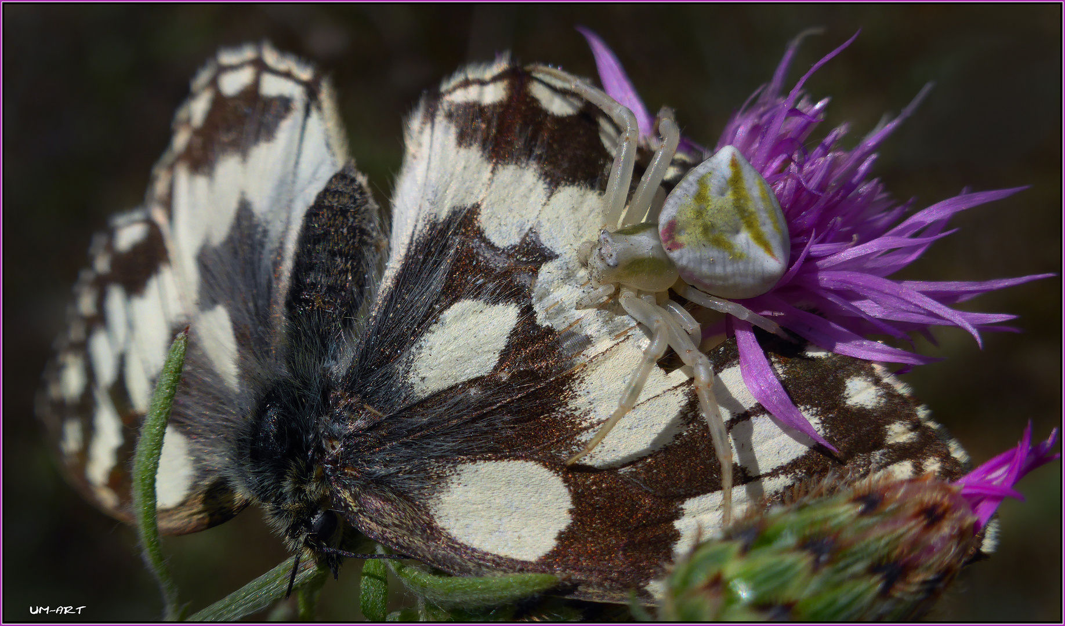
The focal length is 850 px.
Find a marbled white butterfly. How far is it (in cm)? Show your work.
Location: (423, 344)
Opposite edges: (90, 254), (960, 472)
Apparent size = √((960 − 90)² + (472 − 254)²) = 897 px
True size ≈ 3.6 cm
Distance = focal length × true size ÷ apparent size = 850 × 3.6 ÷ 897 = 3.4 cm
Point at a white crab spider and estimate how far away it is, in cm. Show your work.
Location: (690, 258)
Opposite edges: (662, 110), (725, 523)
Apparent size = √((725 − 662)² + (523 − 110)²) = 418 px
True size ≈ 1.6 cm
Distance = focal length × true size ÷ apparent size = 850 × 1.6 ÷ 418 = 3.3 cm
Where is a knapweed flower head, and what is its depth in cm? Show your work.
Location: (834, 233)
Opposite edges: (584, 29), (930, 361)
Apparent size = √((930 − 584)² + (361 − 29)²) = 480 px
True size ≈ 2.0 cm
Distance = focal length × true size ÷ apparent size = 850 × 2.0 ÷ 480 = 3.5 cm
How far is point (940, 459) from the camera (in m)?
0.030
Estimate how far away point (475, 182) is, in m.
0.036
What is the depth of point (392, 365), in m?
0.033
